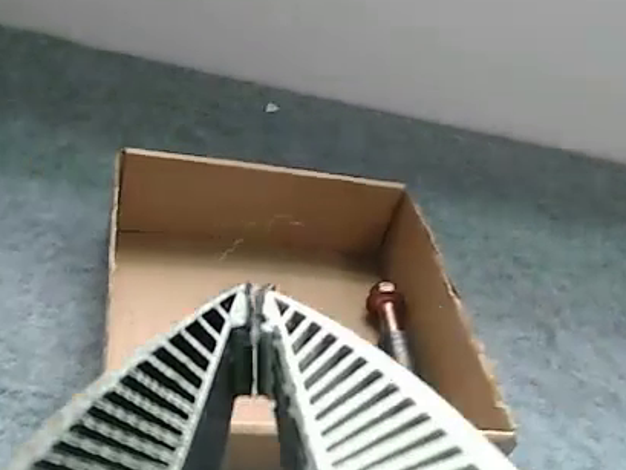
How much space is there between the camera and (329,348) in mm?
109

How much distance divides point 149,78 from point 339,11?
13.9cm

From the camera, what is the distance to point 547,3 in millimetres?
481

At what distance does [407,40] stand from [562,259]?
0.611ft

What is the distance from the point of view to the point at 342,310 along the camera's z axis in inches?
13.88

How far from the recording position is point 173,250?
0.35 m

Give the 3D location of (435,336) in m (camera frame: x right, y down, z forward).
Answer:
(0.056, 0.046, 0.323)

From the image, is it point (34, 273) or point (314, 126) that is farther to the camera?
point (314, 126)

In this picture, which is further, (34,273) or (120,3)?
(120,3)

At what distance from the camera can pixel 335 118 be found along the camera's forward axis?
489mm

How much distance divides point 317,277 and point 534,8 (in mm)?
265

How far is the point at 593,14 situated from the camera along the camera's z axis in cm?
48.9

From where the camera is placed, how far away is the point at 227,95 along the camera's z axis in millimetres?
471

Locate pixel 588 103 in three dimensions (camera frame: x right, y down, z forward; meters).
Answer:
(0.214, -0.102, 0.540)

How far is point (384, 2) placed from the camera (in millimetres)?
472

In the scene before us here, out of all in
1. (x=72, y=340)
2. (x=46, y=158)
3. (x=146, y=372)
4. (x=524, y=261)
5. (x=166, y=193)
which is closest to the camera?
(x=146, y=372)

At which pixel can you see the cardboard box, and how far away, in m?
(132,251), 0.340 m

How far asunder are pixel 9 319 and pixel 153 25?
0.832ft
